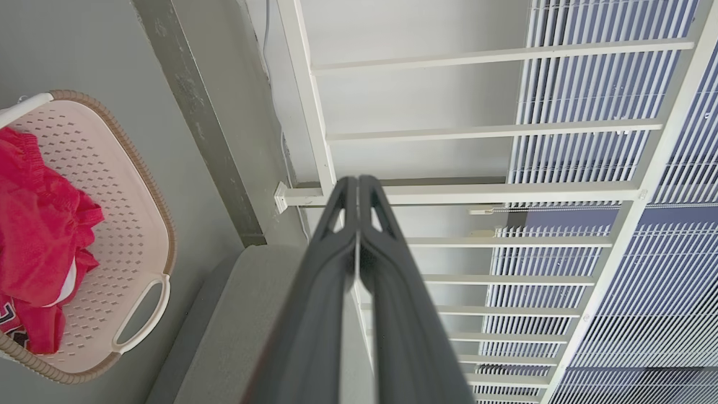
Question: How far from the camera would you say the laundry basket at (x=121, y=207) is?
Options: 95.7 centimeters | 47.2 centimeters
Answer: 47.2 centimeters

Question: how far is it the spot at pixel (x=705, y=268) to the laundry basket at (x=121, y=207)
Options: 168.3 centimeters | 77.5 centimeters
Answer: 168.3 centimeters

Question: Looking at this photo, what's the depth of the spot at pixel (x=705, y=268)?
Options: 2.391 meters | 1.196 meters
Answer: 1.196 meters

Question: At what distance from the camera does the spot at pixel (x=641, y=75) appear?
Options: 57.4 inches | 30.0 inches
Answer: 30.0 inches

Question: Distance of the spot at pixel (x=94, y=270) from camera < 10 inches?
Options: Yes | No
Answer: No

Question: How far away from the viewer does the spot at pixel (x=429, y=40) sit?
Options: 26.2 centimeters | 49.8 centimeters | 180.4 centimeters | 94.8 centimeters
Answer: 94.8 centimeters

